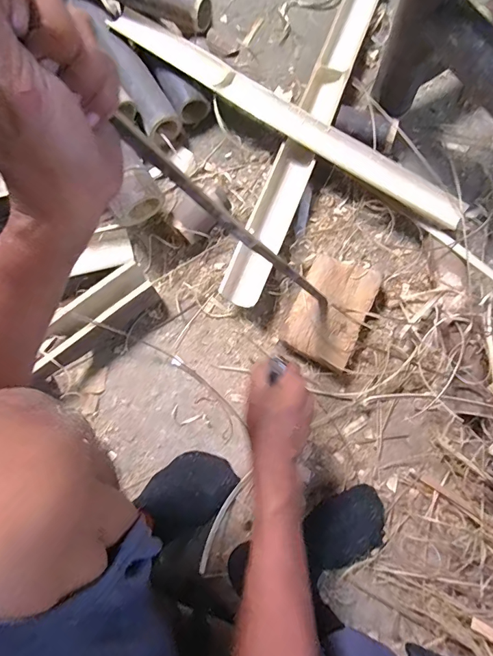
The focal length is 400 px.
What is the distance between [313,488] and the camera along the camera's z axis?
2.018ft

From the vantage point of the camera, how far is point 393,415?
24.73 inches

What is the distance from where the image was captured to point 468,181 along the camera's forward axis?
683 millimetres

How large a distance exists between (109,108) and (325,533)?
565 millimetres

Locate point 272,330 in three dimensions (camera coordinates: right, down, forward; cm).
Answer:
(4.5, 0.4, 67.1)

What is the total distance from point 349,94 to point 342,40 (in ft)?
0.35

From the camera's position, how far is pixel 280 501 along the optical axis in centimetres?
38.7

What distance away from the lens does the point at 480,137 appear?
690 mm

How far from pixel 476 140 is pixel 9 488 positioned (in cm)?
83.1

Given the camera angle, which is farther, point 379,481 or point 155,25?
point 155,25

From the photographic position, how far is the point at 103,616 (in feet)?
0.83

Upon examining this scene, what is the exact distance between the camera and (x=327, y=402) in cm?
63.9

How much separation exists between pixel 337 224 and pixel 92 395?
1.624 feet

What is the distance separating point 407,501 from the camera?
23.74 inches

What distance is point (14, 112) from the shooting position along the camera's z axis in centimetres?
18.4

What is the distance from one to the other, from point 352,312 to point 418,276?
14.2cm

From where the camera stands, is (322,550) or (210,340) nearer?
(322,550)

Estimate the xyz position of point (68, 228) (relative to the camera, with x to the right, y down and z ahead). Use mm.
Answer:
(-100, -56, 231)

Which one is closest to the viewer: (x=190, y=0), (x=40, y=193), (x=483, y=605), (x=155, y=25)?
(x=40, y=193)

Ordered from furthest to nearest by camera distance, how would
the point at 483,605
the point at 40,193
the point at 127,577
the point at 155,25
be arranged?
the point at 155,25
the point at 483,605
the point at 127,577
the point at 40,193

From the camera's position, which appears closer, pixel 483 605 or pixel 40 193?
pixel 40 193

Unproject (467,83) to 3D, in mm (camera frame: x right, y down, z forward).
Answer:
(287, -318, 500)

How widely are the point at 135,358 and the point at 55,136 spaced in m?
0.51
